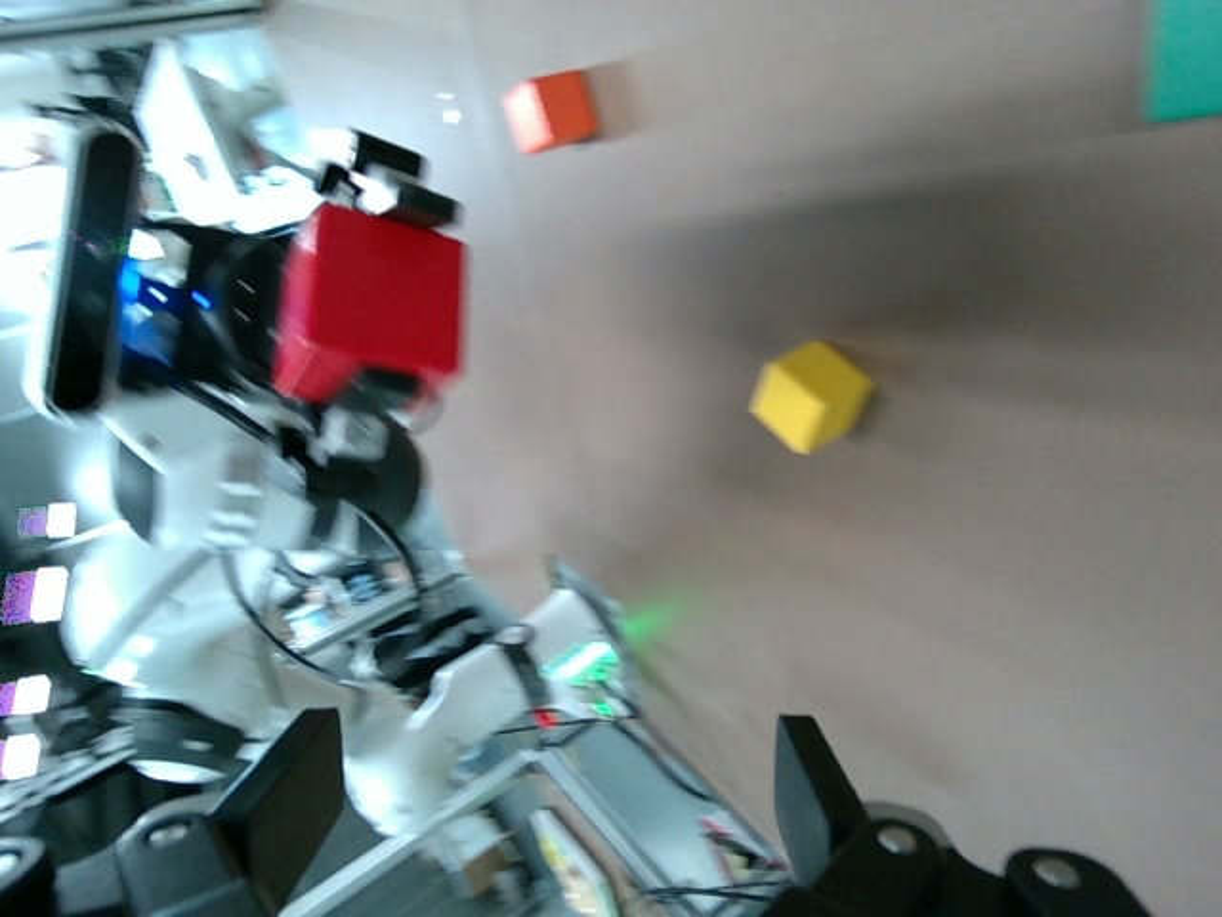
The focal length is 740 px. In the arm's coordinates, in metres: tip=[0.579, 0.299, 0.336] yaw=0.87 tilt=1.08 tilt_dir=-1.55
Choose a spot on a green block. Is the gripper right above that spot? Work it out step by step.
Green block: at (1180, 71)
Where the gripper would land: right of the image
Error right in the image ≈ -0.035 m
Error up in the image ≈ 0.083 m
Image right, in the arm's axes = (cos(yaw), sin(yaw)) = (cos(0.87), sin(0.87)) = (0.645, 0.764)
Image up, in the arm's axes = (-sin(yaw), cos(yaw)) = (-0.764, 0.645)
Move = error right * image right + error up * image up = -0.035 * (0.645, 0.764) + 0.083 * (-0.764, 0.645) = (-0.086, 0.027) m
Target = tip + move = (0.579, 0.299) + (-0.086, 0.027) = (0.493, 0.326) m
Length of the move = sqrt((-0.086)^2 + 0.027^2) = 0.090 m
Lined up (within 0.02 m)? 0.090 >= 0.02, so no
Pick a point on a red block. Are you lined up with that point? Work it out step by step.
Red block: at (371, 295)
Where the gripper would land: right of the image
Error right in the image ≈ -0.101 m
Error up in the image ≈ 0.059 m
Image right, in the arm's axes = (cos(yaw), sin(yaw)) = (cos(0.87), sin(0.87)) = (0.645, 0.764)
Image up, in the arm's axes = (-sin(yaw), cos(yaw)) = (-0.764, 0.645)
Move = error right * image right + error up * image up = -0.101 * (0.645, 0.764) + 0.059 * (-0.764, 0.645) = (-0.110, -0.039) m
Target = tip + move = (0.579, 0.299) + (-0.110, -0.039) = (0.469, 0.260) m
Length of the move = sqrt((-0.110)^2 + (-0.039)^2) = 0.117 m
Lined up (within 0.02 m)? 0.117 >= 0.02, so no
